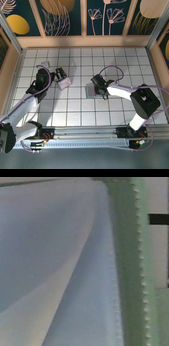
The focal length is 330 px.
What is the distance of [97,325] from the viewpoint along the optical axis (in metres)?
0.12

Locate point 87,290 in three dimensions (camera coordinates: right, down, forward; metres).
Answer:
(0.001, 0.010, 0.122)

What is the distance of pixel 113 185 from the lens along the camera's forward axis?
0.12 meters

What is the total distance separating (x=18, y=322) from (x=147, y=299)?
47 millimetres

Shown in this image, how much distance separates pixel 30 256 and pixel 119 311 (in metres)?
0.04

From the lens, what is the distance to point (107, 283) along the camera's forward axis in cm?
12.4

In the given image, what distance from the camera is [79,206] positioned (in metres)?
0.12

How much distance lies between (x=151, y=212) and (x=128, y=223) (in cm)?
1.0

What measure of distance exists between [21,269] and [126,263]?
3.7cm

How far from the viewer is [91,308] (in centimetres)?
12.3

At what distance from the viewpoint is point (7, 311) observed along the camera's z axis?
114 millimetres

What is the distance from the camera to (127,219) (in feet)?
0.40

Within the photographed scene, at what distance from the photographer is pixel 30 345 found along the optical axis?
11.6 cm

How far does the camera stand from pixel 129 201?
123 millimetres

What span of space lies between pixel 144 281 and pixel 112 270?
12mm

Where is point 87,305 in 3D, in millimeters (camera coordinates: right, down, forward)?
(1, 16, 122)

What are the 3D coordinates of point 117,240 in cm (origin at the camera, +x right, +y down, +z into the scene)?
(1.1, -0.7, 12.3)

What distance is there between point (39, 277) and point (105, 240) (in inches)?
1.06
